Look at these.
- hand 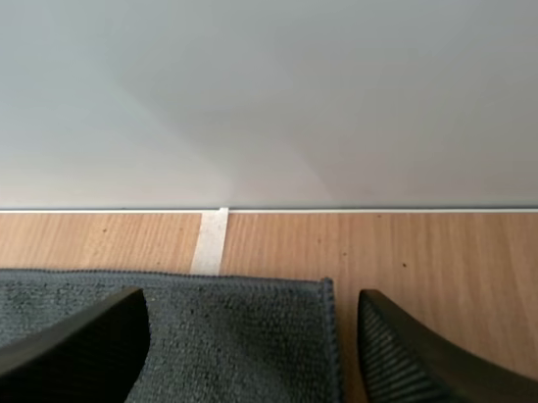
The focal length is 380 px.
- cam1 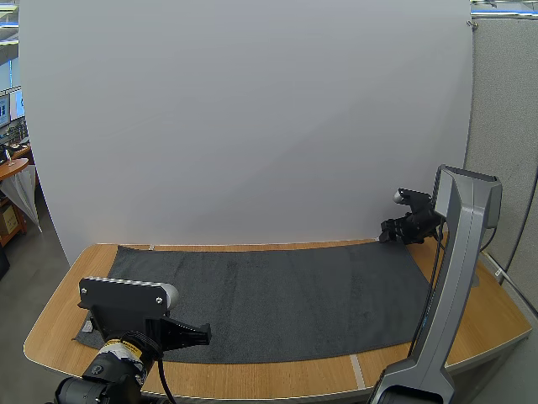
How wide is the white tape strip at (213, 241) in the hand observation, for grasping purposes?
1.0 cm, roughly.
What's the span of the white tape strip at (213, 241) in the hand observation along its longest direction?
Maybe 2.5 cm.
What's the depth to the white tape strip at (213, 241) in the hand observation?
The camera is 14.4 cm from the white tape strip at (213, 241) in the hand observation.
